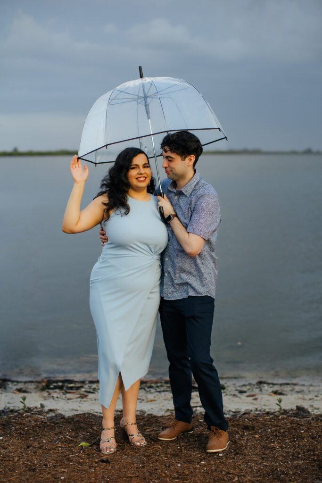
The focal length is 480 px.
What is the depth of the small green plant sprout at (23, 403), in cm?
440.6
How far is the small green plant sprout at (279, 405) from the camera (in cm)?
432.4
